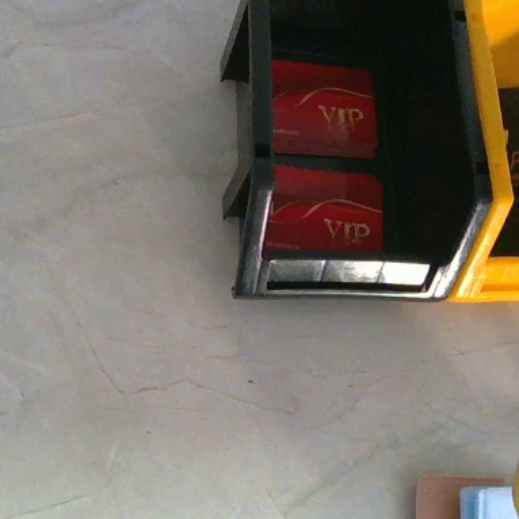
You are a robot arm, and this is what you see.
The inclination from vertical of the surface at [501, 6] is 5 deg.
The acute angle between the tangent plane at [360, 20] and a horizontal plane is 90 deg.
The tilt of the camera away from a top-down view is 21 deg.
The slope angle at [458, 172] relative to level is 90 deg.
